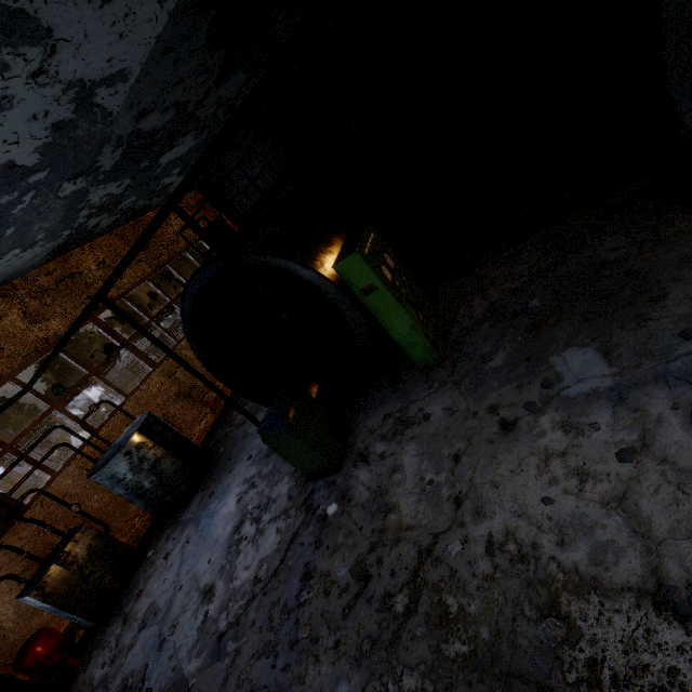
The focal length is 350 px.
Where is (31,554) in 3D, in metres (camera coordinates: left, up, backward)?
(6.63, -4.40, -7.31)

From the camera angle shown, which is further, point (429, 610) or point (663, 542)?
point (429, 610)

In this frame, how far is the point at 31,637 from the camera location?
21.9 feet

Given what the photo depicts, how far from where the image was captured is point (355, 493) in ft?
16.8

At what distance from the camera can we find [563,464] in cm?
346

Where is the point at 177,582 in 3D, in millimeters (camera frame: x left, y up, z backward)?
(3202, -4500, -6590)

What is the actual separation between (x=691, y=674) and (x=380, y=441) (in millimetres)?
3815

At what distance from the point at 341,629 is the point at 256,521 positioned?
9.63 ft

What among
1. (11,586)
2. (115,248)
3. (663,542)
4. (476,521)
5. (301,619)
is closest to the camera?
(663,542)

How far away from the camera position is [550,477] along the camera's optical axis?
3455mm

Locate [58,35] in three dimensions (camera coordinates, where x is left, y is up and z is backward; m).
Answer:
(3.76, 4.07, -4.54)

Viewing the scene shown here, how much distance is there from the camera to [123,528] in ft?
29.6

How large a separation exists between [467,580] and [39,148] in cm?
903

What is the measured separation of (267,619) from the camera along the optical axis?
4.55 meters

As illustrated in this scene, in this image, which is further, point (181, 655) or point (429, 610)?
point (181, 655)

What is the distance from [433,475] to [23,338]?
35.6 feet

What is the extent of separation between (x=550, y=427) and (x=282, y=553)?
13.7 feet

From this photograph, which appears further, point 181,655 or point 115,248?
point 115,248

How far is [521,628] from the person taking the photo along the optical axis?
279 centimetres

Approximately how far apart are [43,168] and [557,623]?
9.95 meters

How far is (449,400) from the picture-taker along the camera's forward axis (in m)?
5.18

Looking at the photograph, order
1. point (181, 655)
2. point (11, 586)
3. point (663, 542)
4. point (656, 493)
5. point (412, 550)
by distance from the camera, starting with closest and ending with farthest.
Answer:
point (663, 542) < point (656, 493) < point (412, 550) < point (181, 655) < point (11, 586)

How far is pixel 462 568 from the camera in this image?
3.41m
